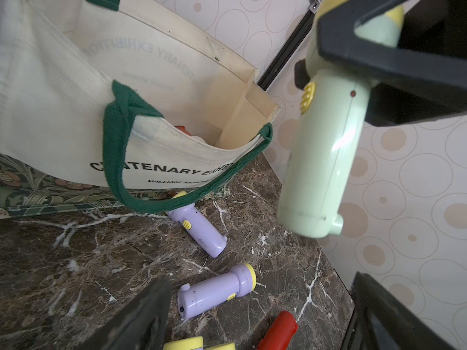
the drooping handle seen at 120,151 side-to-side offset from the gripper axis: 110 mm left
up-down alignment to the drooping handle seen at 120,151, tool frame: 34 mm up
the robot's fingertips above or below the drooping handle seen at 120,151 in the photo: below
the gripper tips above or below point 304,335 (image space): above
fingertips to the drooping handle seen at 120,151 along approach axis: 82 mm
